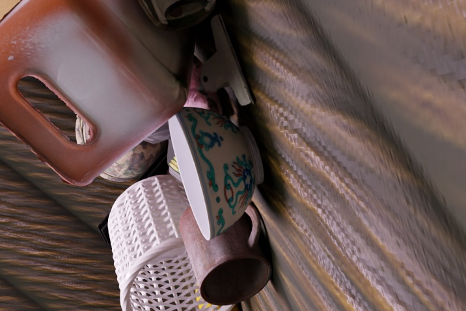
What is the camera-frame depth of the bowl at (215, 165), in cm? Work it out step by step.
Edges: (185, 106), (226, 230)
Physical span across the view ≈ 13.9 cm
Apparent span = √((226 − 185)² + (230 − 106)²) = 131 px
Focal length ≈ 600 px
Depth = focal length × physical span / apparent span = 600 × 13.9 / 131 = 63.7 cm
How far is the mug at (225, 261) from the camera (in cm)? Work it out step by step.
Edges: (250, 205), (249, 298)
Physical span across the view ≈ 11.5 cm
Apparent span = √((250 − 249)² + (298 − 205)²) = 93 px
Depth = focal length × physical span / apparent span = 600 × 11.5 / 93 = 74.2 cm
